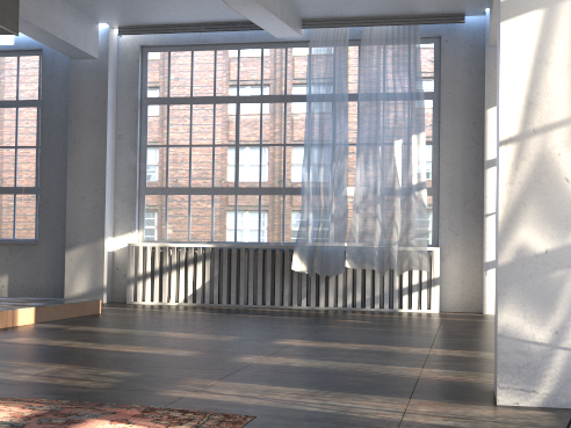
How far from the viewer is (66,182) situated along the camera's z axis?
15001mm

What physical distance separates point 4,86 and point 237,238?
4263 millimetres

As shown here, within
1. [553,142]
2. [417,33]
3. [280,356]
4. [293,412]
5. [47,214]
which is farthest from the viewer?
[47,214]

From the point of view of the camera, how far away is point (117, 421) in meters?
4.25

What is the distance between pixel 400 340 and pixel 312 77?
6.00 metres

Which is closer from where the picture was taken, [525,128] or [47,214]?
[525,128]

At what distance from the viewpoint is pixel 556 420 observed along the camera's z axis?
4.70 meters

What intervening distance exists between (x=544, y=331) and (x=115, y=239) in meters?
10.4

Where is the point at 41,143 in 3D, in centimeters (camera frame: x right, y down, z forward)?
(-364, -105, 1510)

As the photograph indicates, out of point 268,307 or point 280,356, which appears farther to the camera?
point 268,307

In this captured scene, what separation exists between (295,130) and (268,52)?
1.18 meters

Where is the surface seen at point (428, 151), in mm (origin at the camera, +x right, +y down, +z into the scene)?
(1933, -849, 14101)

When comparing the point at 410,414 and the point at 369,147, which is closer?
the point at 410,414

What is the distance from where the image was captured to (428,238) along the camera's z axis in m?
14.1

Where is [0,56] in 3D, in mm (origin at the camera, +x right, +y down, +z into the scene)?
(-4290, -2376, 15247)

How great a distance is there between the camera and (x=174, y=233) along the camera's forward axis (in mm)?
14661

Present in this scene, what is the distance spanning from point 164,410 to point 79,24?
10042 millimetres

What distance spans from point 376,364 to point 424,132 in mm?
7390

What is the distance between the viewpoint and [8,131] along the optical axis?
15.2 metres

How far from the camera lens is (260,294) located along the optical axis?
555 inches

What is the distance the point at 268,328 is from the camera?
33.0 feet

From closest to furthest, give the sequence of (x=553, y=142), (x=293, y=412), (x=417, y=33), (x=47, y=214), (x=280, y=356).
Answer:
(x=293, y=412) < (x=553, y=142) < (x=280, y=356) < (x=417, y=33) < (x=47, y=214)

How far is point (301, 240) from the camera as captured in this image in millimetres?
13713
